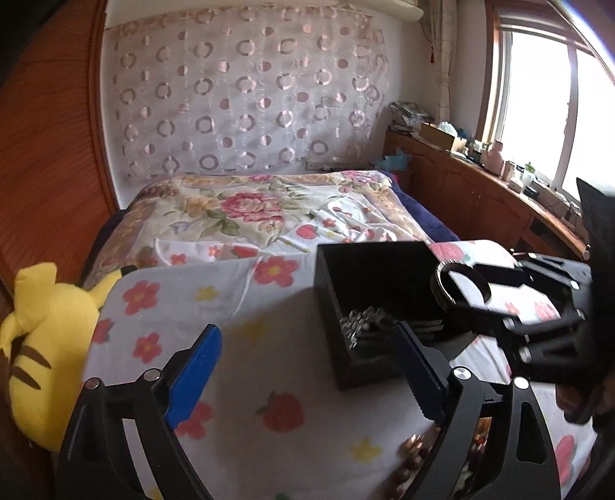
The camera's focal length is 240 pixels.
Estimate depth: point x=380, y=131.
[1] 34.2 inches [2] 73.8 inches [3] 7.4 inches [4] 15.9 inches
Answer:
2
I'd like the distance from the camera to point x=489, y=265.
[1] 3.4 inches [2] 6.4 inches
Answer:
2
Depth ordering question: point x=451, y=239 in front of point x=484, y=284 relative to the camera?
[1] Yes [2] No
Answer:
2
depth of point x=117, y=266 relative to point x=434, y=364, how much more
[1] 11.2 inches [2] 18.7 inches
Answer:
2
